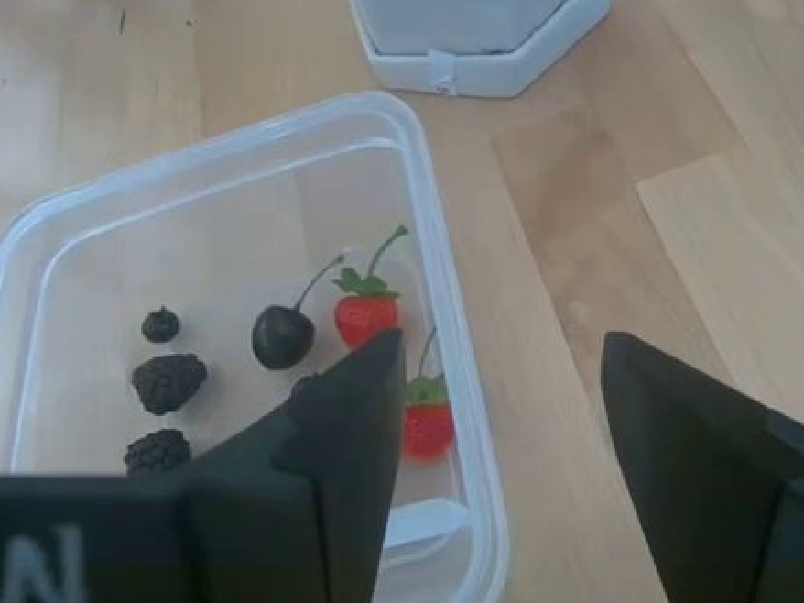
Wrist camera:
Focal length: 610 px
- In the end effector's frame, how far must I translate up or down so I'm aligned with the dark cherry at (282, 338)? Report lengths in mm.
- 44 millimetres down
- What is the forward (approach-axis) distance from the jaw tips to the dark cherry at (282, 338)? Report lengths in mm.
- About 105 millimetres
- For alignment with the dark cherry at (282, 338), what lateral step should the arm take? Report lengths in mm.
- 72 millimetres left
